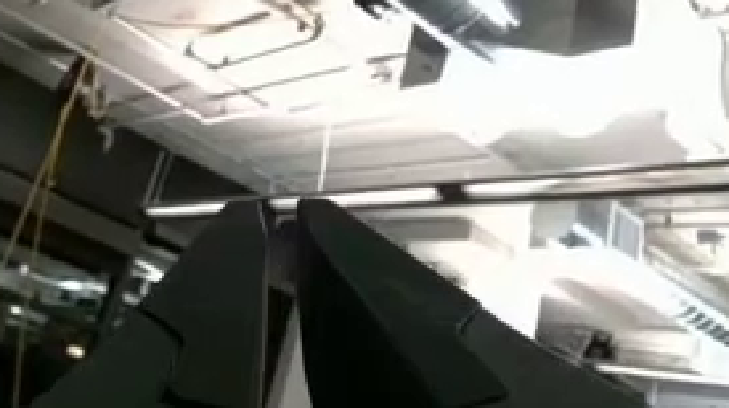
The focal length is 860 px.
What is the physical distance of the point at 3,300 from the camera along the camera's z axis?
4395mm

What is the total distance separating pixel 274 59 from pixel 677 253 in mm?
2231

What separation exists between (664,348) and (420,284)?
5.385m

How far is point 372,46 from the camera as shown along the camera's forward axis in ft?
12.186

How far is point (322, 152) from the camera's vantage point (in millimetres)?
4594

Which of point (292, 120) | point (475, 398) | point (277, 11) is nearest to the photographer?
point (475, 398)

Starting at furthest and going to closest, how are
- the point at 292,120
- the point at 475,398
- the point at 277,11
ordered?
the point at 292,120
the point at 277,11
the point at 475,398

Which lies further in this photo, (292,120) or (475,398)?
(292,120)

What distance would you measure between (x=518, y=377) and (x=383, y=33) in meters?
3.611

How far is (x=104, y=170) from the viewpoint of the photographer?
15.916 feet

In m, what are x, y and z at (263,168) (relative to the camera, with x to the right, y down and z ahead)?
(-0.591, -0.209, 4.985)

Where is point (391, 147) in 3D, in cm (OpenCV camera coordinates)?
(11.8, -29.2, 440.1)

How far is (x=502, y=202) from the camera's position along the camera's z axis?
3439mm

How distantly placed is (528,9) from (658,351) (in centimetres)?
293.1

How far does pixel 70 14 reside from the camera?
3.912m

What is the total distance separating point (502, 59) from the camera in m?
2.891

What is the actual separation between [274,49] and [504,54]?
134.8 cm

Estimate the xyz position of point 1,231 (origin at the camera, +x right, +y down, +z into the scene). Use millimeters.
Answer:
(-1943, 162, 4426)

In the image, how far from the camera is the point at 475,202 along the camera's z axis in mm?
3506

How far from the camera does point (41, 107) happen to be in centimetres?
464.3

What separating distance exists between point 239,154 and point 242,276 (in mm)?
4828
